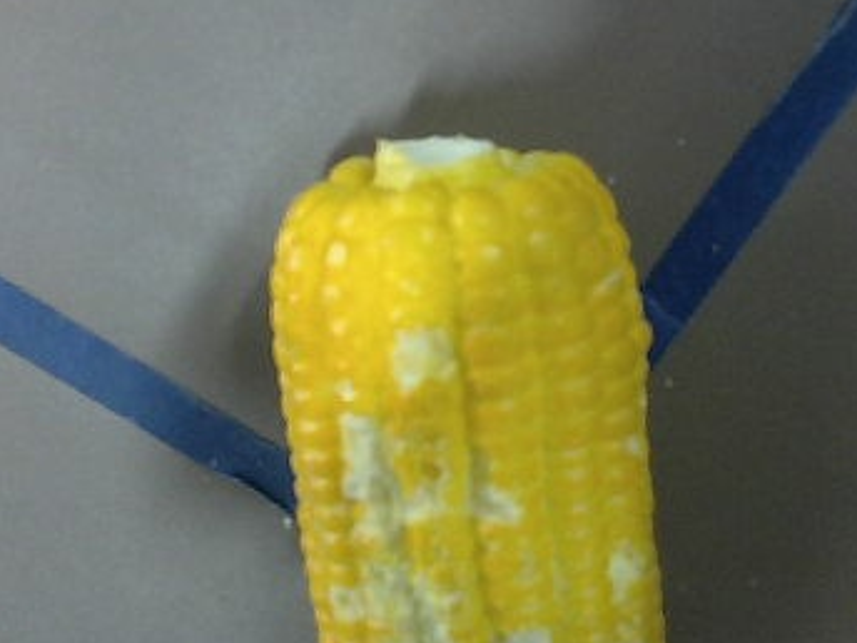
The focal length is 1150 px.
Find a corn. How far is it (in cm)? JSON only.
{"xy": [459, 320], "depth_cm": 14.2}
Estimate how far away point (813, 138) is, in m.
0.186
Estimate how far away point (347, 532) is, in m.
0.151
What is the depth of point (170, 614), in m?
0.203
